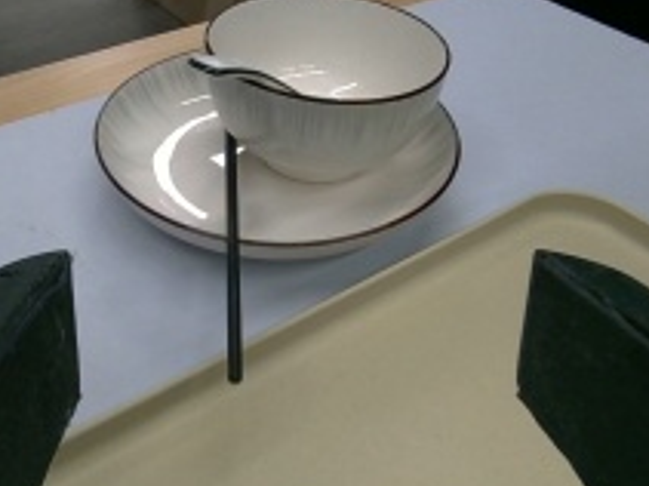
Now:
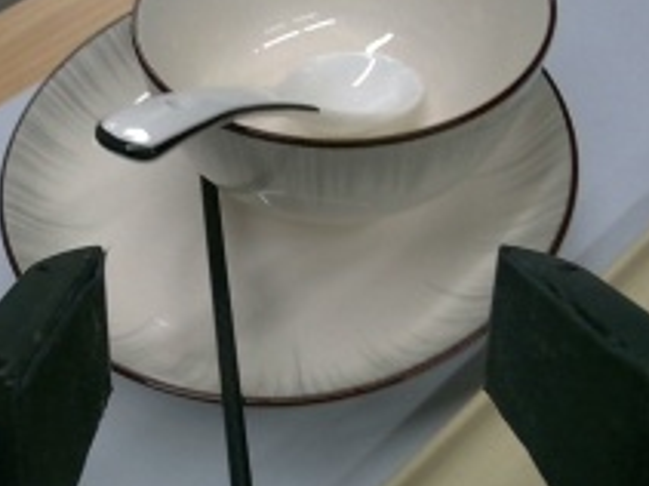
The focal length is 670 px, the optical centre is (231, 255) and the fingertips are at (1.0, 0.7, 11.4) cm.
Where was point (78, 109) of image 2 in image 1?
[147, 100]
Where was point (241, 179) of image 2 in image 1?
[255, 133]
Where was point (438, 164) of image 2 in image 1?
[372, 129]
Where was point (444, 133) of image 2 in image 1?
[378, 105]
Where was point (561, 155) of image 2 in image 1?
[450, 156]
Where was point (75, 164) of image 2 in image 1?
[141, 132]
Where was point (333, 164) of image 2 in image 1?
[311, 113]
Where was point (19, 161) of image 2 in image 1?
[110, 120]
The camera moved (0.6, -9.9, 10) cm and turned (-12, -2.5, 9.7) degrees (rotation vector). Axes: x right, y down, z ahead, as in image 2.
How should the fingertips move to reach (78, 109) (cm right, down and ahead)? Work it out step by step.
Same point in image 1: (147, 100)
Lens distortion: small
With the camera's turn undone = (147, 100) rotated by (12, 2.5, -9.7) degrees = (133, -40)
Shift in y = -40 - 109 = -149 px
Pixels from centre = -40 - 255 = -295 px
Depth = (focal length * move down - pixels from centre * move ahead) / shift = (670 * (-9.9) - (-295) * 10) / (-149) = (-6633 - (-2950)) / (-149) = -3683 / (-149) = 24.7 cm
Right of the camera = (x - centre x) * depth / focal length = (78 - 231) * 24.7 / 670 = -5.6 cm
Down from the camera = (y - centre y) * depth / focal length = (109 - 255) * 24.7 / 670 = -5.4 cm
Offset = (right, down, depth) - fingertips = (-5.6, -5.4, 24.7) - (1.0, 0.7, 11.4) = (-6.6, -6.1, 13.3) cm
Is that point where the fingertips would close? no
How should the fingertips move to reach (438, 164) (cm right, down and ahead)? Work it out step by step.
Same point in image 1: (372, 129)
Lens distortion: small
With the camera's turn undone = (372, 129) rotated by (12, 2.5, -9.7) degrees = (376, -53)
Shift in y = -53 - 164 = -217 px
Pixels from centre = -53 - 255 = -308 px
Depth = (focal length * move down - pixels from centre * move ahead) / shift = (670 * (-9.9) - (-308) * 10) / (-217) = (-6633 - (-3080)) / (-217) = -3553 / (-217) = 16.4 cm
Right of the camera = (x - centre x) * depth / focal length = (438 - 231) * 16.4 / 670 = 5.1 cm
Down from the camera = (y - centre y) * depth / focal length = (164 - 255) * 16.4 / 670 = -2.2 cm
Offset = (right, down, depth) - fingertips = (5.1, -2.2, 16.4) - (1.0, 0.7, 11.4) = (4.1, -2.9, 5.0) cm
Is that point where the fingertips would close? no
